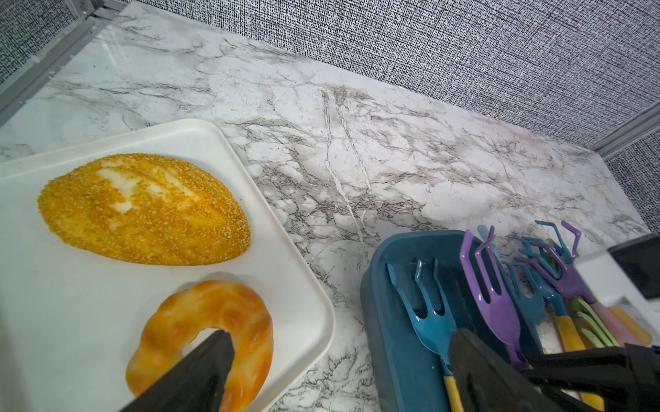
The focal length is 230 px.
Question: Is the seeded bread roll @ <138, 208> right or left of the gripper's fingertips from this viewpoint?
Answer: left

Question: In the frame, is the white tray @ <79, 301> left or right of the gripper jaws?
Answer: left

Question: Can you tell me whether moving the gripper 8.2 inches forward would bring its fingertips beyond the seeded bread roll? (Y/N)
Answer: Y

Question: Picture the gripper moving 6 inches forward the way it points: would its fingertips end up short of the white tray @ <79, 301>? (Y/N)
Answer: N

